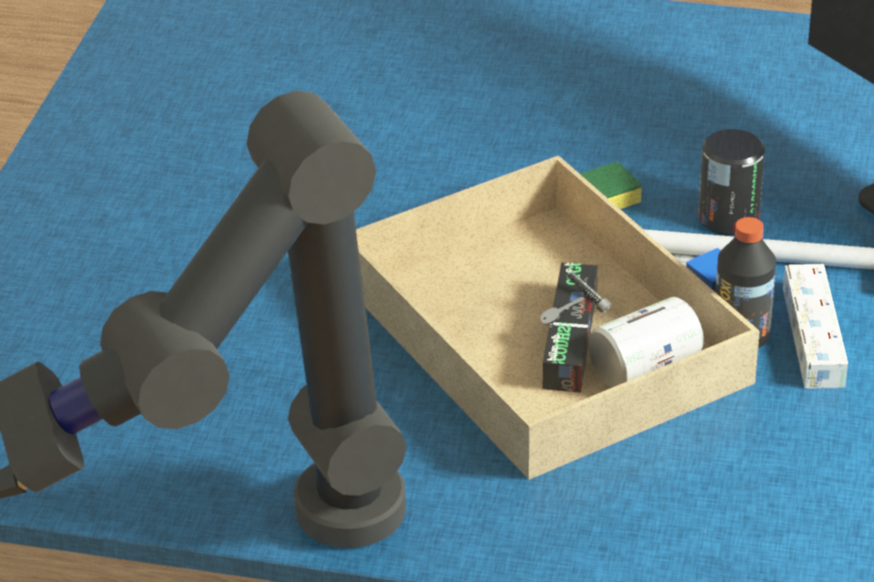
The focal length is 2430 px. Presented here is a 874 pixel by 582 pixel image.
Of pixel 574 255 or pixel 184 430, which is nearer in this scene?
pixel 184 430

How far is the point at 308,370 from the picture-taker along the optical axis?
7.905ft

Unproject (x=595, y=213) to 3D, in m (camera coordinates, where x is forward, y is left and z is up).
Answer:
(2.891, -0.189, 0.093)

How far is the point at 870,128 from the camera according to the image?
3107 millimetres

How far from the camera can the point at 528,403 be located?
2.686 meters

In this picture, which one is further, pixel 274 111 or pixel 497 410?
pixel 497 410

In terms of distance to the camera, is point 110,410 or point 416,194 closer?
point 110,410

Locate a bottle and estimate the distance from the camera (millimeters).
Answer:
[748,275], 2691 millimeters

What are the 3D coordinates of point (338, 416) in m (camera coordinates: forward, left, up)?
(2.428, 0.099, -0.125)

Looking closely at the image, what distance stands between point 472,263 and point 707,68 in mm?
530

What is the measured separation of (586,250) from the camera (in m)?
2.906

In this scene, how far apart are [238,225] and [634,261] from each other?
0.753 metres

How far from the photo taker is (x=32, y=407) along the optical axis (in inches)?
87.75

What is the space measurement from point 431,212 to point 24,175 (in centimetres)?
54.8

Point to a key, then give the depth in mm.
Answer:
(556, 313), 2736 mm

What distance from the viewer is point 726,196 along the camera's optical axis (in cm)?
289.3

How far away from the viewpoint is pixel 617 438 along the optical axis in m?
2.635

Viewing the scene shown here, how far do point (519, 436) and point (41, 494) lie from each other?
51.2 cm

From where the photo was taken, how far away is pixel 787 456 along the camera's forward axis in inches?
102.92
